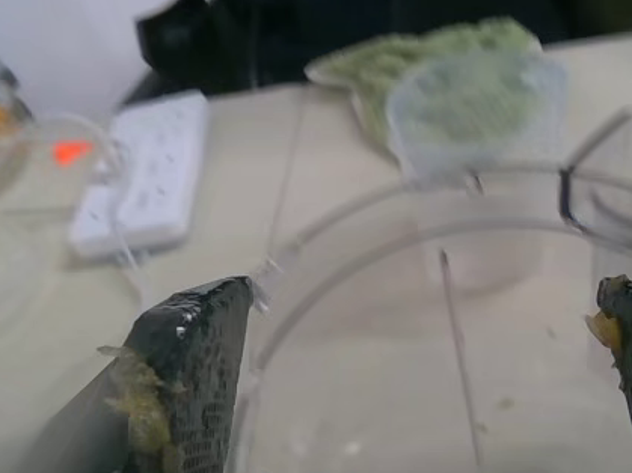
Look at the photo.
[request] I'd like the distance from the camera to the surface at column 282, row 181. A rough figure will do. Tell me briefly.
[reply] 47 centimeters or so.
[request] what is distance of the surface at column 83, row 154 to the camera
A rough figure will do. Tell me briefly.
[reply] 54 centimeters or so.
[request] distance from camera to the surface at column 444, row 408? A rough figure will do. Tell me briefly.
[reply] Close to 29 centimeters.
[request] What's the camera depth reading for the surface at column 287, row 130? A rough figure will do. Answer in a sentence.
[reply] It's 52 centimeters away.
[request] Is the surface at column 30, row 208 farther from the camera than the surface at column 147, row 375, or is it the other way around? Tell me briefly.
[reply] The surface at column 30, row 208.
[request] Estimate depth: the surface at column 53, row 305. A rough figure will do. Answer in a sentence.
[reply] That's 43 centimeters.
